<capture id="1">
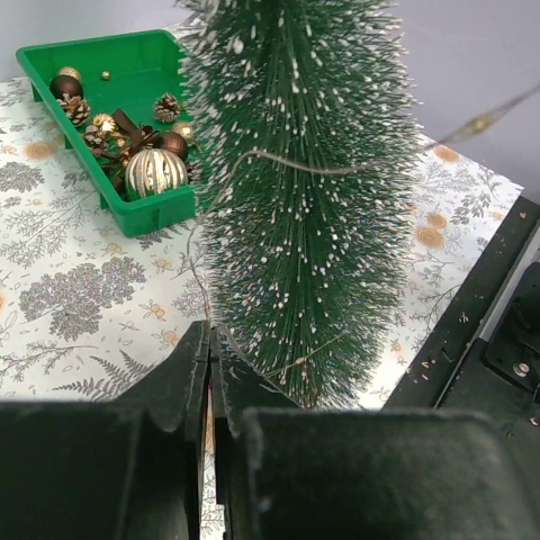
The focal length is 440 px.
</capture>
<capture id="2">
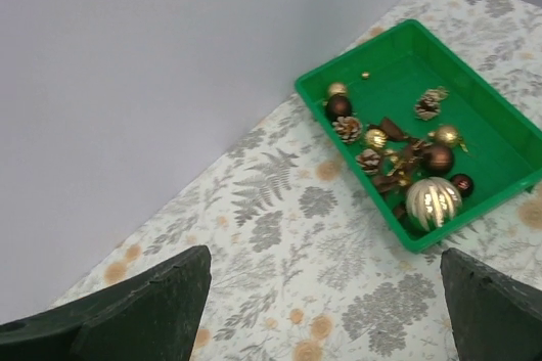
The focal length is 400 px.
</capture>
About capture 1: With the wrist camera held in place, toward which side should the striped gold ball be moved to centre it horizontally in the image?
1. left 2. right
2
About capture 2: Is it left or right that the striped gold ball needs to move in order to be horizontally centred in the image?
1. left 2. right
1
